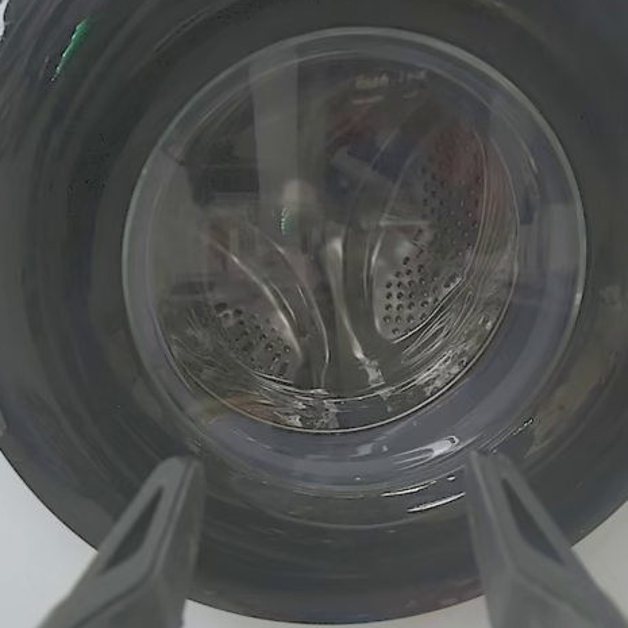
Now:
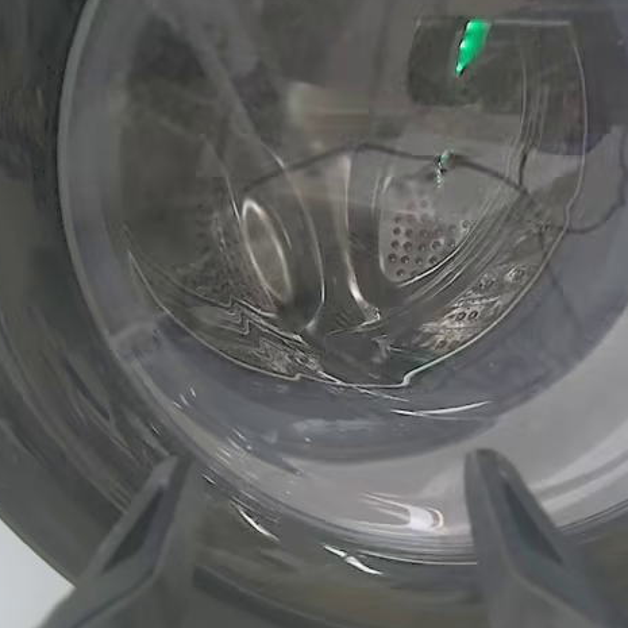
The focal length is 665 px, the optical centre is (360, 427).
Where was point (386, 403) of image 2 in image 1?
[383, 444]
